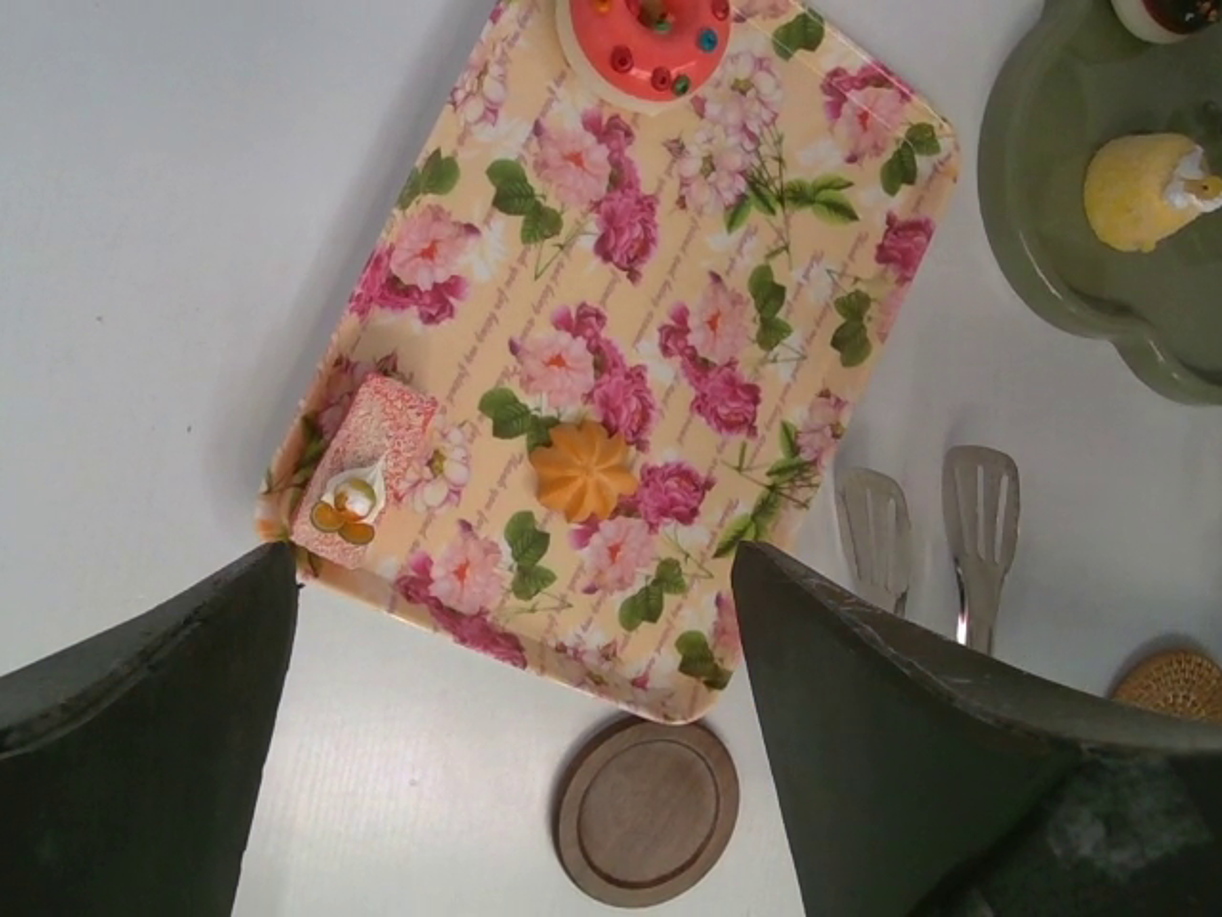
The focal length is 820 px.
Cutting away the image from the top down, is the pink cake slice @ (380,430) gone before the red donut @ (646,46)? no
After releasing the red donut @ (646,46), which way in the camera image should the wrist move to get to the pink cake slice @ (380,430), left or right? left
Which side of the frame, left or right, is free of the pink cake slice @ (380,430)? right
